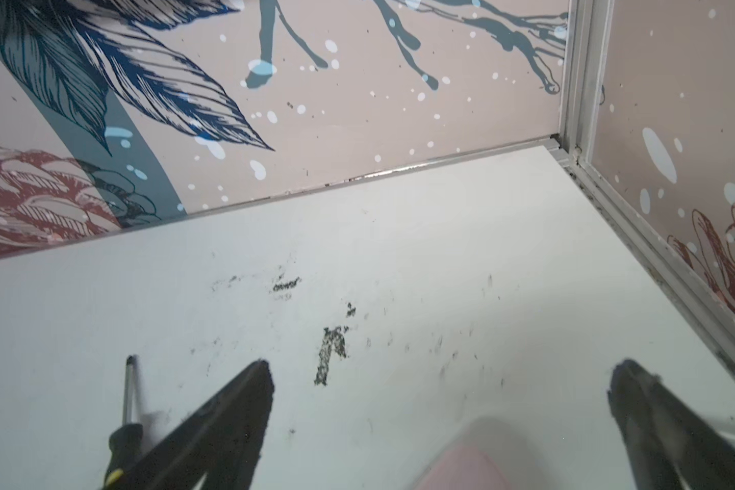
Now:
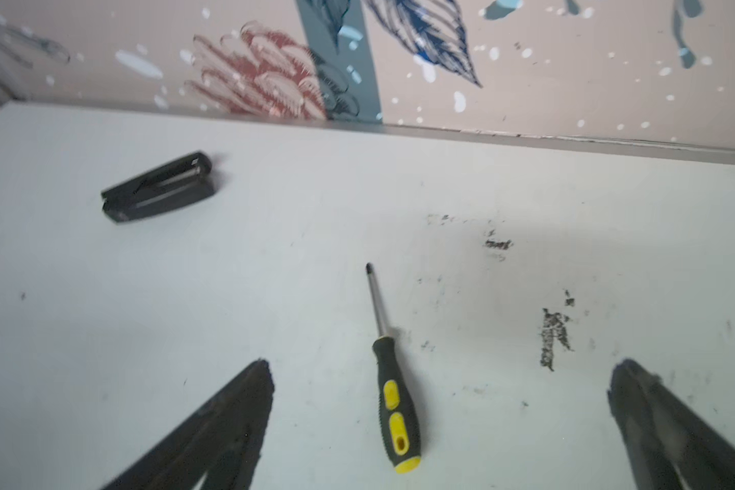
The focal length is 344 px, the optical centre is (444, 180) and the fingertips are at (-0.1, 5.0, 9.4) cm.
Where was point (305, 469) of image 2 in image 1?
out of view
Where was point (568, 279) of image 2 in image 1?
[352, 292]
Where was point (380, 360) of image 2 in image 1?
[114, 452]
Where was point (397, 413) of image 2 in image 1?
out of view
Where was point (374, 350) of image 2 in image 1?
[110, 443]
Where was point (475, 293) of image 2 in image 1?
[253, 341]
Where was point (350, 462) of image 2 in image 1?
out of view
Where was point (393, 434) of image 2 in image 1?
out of view
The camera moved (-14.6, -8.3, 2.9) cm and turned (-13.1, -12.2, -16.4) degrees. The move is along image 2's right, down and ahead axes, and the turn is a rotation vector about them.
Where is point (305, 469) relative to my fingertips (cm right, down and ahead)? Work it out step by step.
Same point in image 1: out of view, so can't triangulate
Depth ≈ 23.8 cm
Right of the camera ≈ -9.7 cm
Down from the camera ≈ 18.9 cm
Offset = (right, down, depth) - fingertips = (-9.7, 18.9, 23.8) - (-0.1, 5.0, 9.4) = (-9.6, 13.9, 14.4) cm
Is that point where the fingertips would close? no
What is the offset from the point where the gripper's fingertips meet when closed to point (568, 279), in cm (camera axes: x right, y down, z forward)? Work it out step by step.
Same point in image 1: (352, 292)
Lens distortion: small
With the camera's turn undone = (352, 292) rotated by (13.1, 12.2, 16.4) degrees = (414, 190)
Disparity in x = 414 - 568 = -154 px
Pixels from centre = 414 - 444 = -30 px
Depth = (focal length · move right - pixels from centre · move ahead) / disparity = (344 · (-14.6) - (-30) · 2.9) / (-154) = (-5022.4 - (-87)) / (-154) = -4935.4 / (-154) = 32.0 cm
Right of the camera ≈ 11.6 cm
Down from the camera ≈ 8.7 cm
Offset = (right, down, depth) - fingertips = (11.6, 8.7, 32.0) - (-0.1, 5.0, 9.4) = (11.7, 3.7, 22.6) cm
Is that point where the fingertips would close? no
